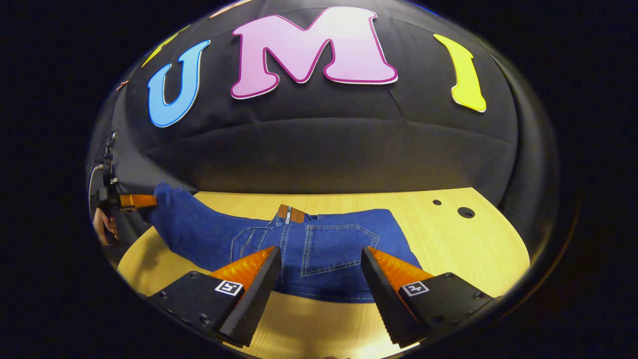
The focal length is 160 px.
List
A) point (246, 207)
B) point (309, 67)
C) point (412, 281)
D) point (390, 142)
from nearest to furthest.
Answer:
point (412, 281) → point (309, 67) → point (390, 142) → point (246, 207)

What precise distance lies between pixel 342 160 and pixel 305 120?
143 mm

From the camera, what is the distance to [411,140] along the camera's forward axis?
332 millimetres

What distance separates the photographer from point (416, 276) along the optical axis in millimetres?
81

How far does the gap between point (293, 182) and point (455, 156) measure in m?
0.484

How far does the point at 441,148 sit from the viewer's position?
0.326 m

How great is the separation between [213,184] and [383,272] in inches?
23.56

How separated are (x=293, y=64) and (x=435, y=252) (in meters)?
0.519

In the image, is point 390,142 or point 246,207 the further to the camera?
point 246,207

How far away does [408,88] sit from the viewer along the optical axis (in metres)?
0.255

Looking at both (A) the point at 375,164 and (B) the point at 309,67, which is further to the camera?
(A) the point at 375,164

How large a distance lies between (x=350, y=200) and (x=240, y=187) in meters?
0.354

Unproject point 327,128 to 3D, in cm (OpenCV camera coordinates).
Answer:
(1.7, -14.1, 34.3)

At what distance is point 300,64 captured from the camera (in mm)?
247

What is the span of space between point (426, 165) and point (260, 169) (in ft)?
1.539

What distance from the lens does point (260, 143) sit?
38.0 centimetres

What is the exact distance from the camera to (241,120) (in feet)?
1.119

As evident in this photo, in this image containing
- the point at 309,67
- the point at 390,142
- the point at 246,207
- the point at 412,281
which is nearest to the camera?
the point at 412,281

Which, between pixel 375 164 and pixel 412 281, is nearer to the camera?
pixel 412 281

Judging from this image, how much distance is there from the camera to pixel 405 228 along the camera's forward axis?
0.305 meters

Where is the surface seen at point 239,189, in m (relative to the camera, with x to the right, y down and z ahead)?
(-0.274, 0.023, 0.495)

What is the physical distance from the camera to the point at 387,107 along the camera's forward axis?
0.963 feet

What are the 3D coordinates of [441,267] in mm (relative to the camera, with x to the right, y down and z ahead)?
(218, 171, 185)
